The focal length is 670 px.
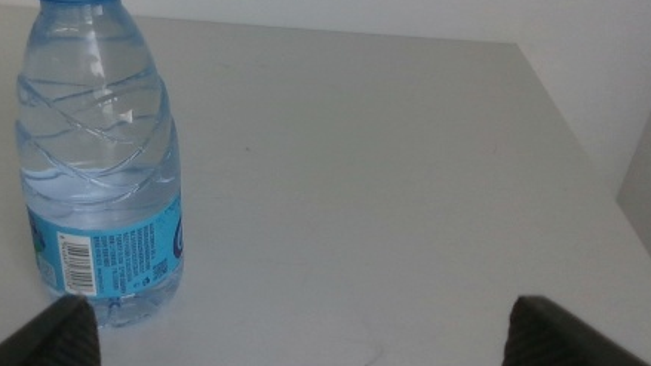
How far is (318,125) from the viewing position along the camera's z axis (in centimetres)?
47.1

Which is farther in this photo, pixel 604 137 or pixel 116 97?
pixel 604 137

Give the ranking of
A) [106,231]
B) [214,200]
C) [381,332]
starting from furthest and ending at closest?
[214,200] → [381,332] → [106,231]

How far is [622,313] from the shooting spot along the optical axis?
0.341 meters

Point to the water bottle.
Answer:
(100,131)

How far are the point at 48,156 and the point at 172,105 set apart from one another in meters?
0.233

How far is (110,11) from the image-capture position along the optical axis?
0.749ft

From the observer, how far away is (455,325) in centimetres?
32.0

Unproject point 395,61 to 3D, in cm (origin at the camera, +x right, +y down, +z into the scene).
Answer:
(5.9, -10.4, 57.9)

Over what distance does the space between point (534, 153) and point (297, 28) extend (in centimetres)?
25.9

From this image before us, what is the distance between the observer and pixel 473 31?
2.047ft

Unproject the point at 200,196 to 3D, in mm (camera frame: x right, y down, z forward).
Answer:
(-72, 8, 383)

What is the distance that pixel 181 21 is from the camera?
61.5cm

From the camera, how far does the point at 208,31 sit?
600mm

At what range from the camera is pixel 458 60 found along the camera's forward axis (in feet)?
1.954

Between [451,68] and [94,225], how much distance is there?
391mm

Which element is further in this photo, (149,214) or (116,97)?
(149,214)

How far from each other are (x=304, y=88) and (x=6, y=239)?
0.259m
